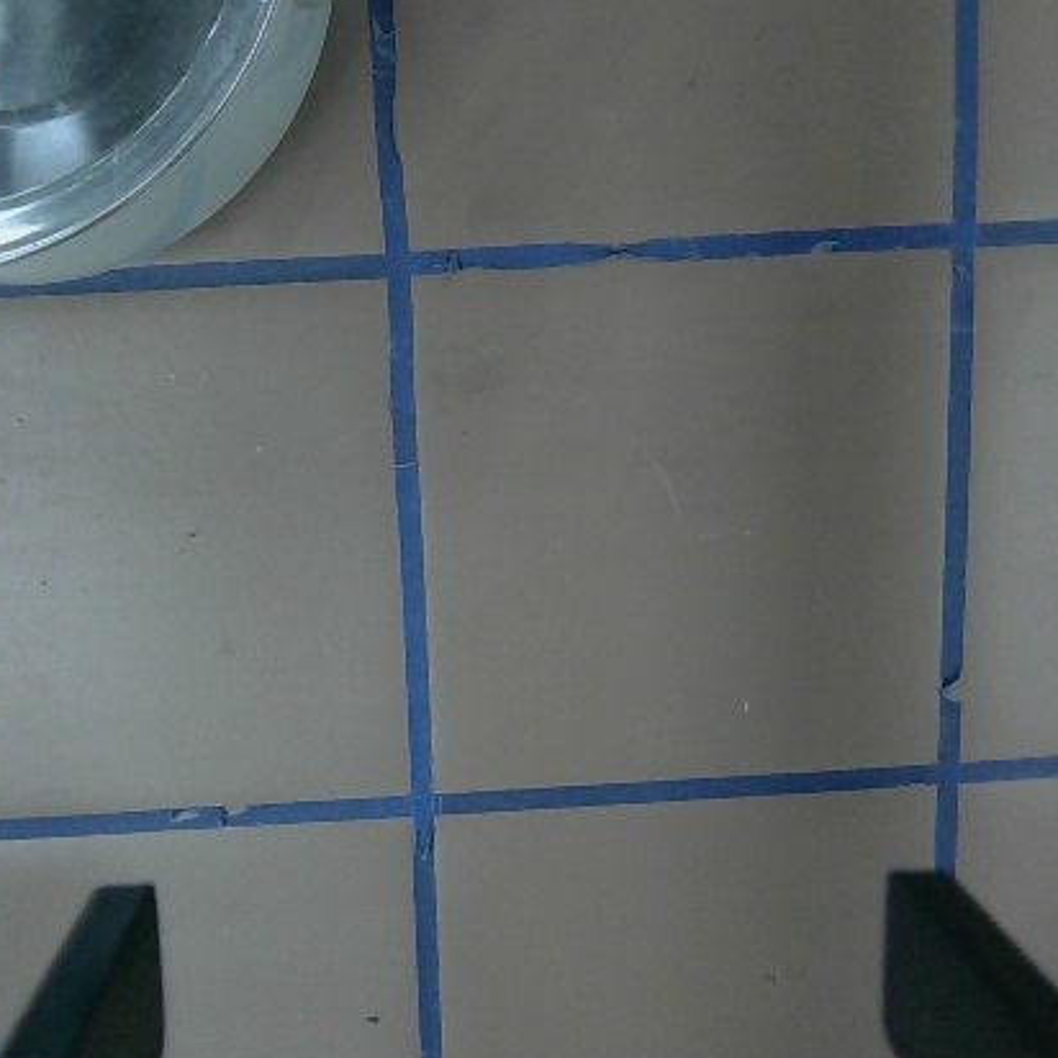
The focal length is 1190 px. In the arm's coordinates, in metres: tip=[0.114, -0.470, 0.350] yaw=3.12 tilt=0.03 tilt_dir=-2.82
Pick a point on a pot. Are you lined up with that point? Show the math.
Pot: at (216, 152)
Where the gripper would land: (437, 524)
Error right in the image ≈ -0.072 m
Error up in the image ≈ 0.140 m
Image right, in the arm's axes = (cos(yaw), sin(yaw)) = (cos(3.12), sin(3.12)) = (-1.000, 0.022)
Image up, in the arm's axes = (-sin(yaw), cos(yaw)) = (-0.022, -1.000)
Move = error right · image right + error up · image up = -0.072 · (-1.000, 0.022) + 0.140 · (-0.022, -1.000) = (0.069, -0.142) m
New position = tip + move = (0.114, -0.470) + (0.069, -0.142) = (0.183, -0.612) m
Length of the move = √(0.069² + (-0.142)²) = 0.158 m
Lined up (within 0.02 m)? 0.158 ≥ 0.02, so no
